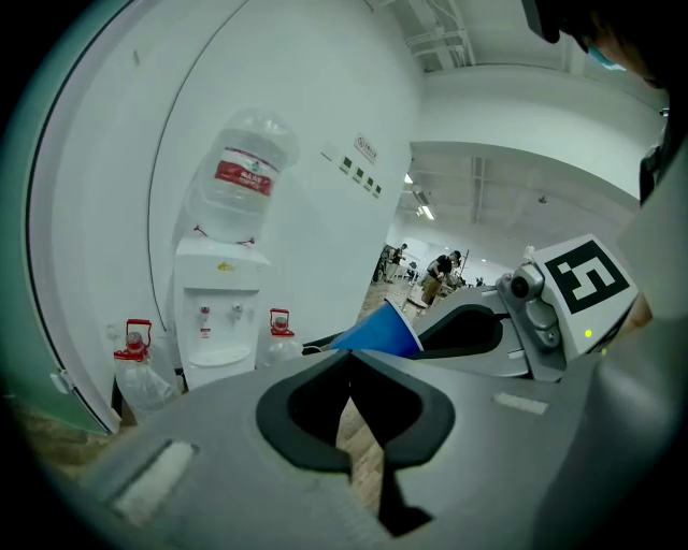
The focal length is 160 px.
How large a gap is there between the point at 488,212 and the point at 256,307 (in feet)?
18.910

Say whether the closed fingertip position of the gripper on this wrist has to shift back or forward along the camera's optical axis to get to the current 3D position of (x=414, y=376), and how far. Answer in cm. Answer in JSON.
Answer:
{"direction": "back", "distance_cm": 4.5}

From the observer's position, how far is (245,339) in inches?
22.62

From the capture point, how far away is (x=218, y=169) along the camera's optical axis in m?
0.348

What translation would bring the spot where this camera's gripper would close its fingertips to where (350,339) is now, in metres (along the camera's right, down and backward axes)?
(-0.003, 0.011, -0.039)

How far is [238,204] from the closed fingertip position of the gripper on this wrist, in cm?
51.5

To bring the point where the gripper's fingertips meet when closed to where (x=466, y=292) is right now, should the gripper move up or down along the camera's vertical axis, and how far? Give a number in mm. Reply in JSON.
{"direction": "up", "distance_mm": 34}

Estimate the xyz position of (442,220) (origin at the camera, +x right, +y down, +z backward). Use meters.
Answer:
(3.142, -1.707, -4.707)

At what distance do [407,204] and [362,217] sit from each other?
13.038 feet

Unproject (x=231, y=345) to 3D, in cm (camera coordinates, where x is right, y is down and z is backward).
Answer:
(-45.0, 28.6, -53.4)

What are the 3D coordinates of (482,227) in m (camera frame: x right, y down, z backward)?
(4.242, -1.432, -4.092)

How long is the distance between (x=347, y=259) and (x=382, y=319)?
3.708 ft

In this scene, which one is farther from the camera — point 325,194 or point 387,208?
point 387,208

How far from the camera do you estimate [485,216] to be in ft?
12.879

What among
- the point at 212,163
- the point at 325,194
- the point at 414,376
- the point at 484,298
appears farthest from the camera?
the point at 325,194

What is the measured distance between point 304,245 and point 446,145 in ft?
5.126

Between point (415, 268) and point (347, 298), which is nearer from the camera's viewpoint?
point (347, 298)

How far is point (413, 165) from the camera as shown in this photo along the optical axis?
338.7 centimetres

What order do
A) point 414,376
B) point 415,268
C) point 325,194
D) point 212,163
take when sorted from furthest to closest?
point 415,268
point 325,194
point 212,163
point 414,376

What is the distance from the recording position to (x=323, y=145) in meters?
0.755

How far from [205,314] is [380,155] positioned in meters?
1.423

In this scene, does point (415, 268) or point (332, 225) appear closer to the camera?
point (332, 225)

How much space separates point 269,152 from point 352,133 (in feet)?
2.384

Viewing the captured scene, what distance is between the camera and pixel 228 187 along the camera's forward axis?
0.372m

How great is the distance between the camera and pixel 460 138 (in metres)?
1.008

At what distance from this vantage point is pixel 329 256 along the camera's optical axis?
43.68 inches

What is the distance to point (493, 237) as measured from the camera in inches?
152.43
